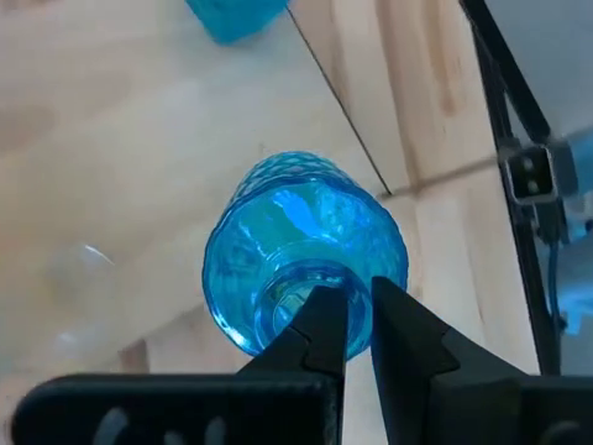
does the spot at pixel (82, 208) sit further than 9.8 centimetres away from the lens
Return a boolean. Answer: true
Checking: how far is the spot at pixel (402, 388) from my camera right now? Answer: 0.069 metres
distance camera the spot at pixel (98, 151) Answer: 0.242 metres
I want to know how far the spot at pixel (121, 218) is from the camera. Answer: 0.242 metres
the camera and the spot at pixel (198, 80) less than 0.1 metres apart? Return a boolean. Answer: false
